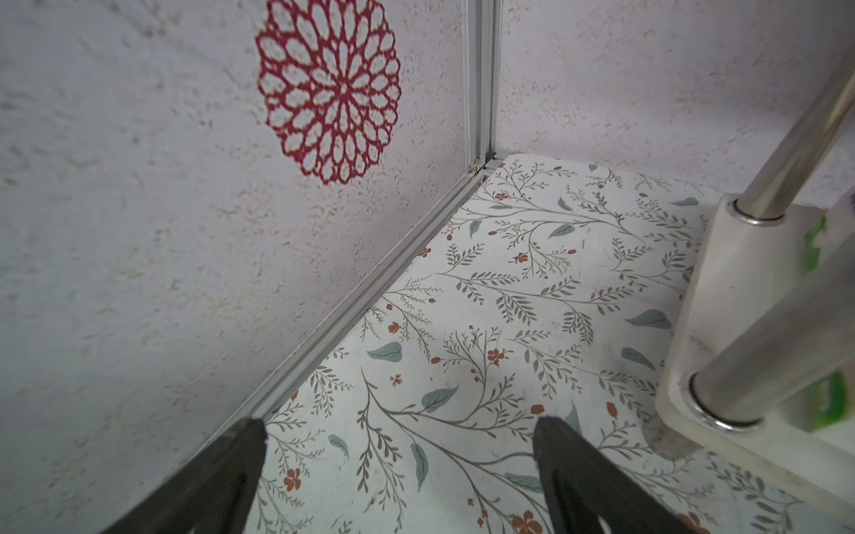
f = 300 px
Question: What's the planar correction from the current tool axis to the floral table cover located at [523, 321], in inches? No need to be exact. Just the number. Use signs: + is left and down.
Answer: -4, 3

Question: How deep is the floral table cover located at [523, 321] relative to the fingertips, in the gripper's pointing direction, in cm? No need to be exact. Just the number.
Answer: 16

